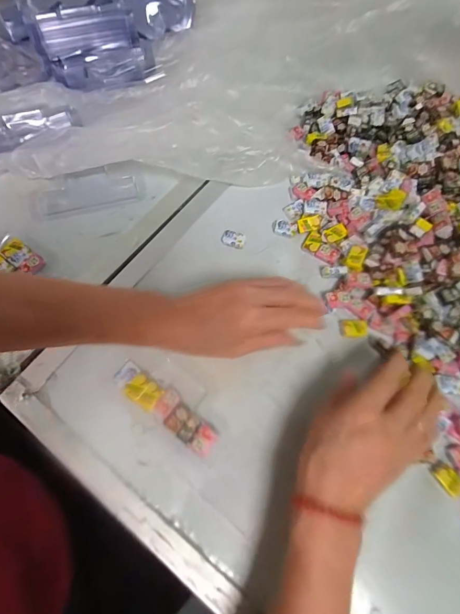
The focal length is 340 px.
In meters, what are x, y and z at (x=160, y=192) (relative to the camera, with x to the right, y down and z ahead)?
(-0.090, -0.149, 0.445)

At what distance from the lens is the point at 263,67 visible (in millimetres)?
463

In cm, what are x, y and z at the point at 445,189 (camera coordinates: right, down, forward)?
(24.2, -13.2, 38.7)

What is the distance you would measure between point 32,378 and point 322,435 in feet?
0.960

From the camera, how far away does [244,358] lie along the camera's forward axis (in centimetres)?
36.6

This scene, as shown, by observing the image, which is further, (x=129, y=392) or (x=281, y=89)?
(x=281, y=89)

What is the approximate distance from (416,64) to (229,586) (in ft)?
2.166

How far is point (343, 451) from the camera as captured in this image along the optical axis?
0.260 metres

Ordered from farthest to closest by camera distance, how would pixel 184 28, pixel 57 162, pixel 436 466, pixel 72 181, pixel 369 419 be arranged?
1. pixel 184 28
2. pixel 72 181
3. pixel 57 162
4. pixel 436 466
5. pixel 369 419

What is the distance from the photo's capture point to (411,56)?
1.556 ft

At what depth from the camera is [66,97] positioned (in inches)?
18.84

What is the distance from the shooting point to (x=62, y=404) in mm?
347

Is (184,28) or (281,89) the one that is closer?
(281,89)

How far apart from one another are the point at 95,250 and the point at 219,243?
150mm

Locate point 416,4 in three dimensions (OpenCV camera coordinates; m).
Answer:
(0.228, -0.370, 0.418)

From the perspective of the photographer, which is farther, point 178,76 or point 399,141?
point 178,76

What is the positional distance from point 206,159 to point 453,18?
35.5 centimetres

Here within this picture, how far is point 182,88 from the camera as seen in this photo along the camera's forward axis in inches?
18.05

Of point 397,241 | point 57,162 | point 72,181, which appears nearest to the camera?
point 397,241

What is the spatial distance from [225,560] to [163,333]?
0.206 metres

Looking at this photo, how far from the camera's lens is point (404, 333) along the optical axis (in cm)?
36.5

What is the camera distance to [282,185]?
0.444 meters

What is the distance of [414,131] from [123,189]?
366 mm
